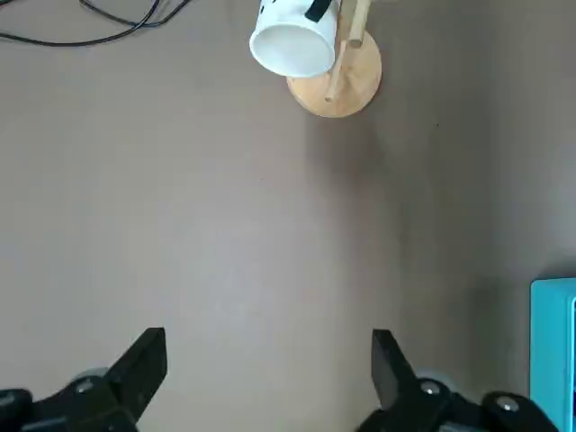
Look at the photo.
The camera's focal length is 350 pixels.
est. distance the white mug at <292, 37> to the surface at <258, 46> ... 39 mm.
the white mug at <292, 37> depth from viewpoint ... 356 mm.
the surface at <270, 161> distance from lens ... 575 mm.
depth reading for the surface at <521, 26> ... 547 mm.
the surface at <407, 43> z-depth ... 551 mm.
